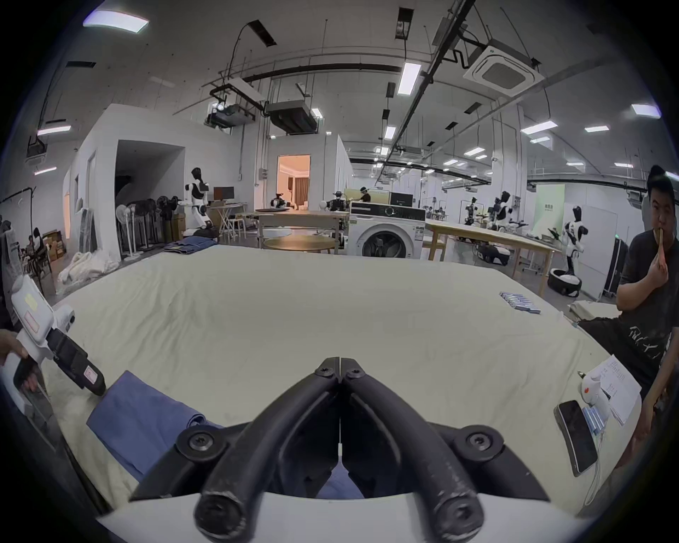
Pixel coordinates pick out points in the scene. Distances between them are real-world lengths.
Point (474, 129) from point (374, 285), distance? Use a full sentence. Measured point to point, point (474, 129) and point (374, 285) are 869 centimetres apart.
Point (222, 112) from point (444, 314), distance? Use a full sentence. Measured point to point, point (222, 112) and point (444, 314) are 626 centimetres apart.
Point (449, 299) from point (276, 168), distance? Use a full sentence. Measured point to point, point (449, 299) and point (276, 168) are 675 centimetres apart.
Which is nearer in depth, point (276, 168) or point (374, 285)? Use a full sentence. Measured from the camera, the closer of point (276, 168) and point (374, 285) is point (374, 285).
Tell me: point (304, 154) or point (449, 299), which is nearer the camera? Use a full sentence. Measured from the camera, the closer of point (304, 154) and point (449, 299) is point (449, 299).
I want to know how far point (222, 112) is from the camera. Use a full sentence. The camera sees point (222, 112) at a depth of 358 centimetres.
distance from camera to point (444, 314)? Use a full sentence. Along the camera's viewing axis, point (444, 314) is 49 centimetres out.
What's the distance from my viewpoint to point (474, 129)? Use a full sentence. Seen from the camera, point (474, 129) lies at a depth of 522 centimetres.
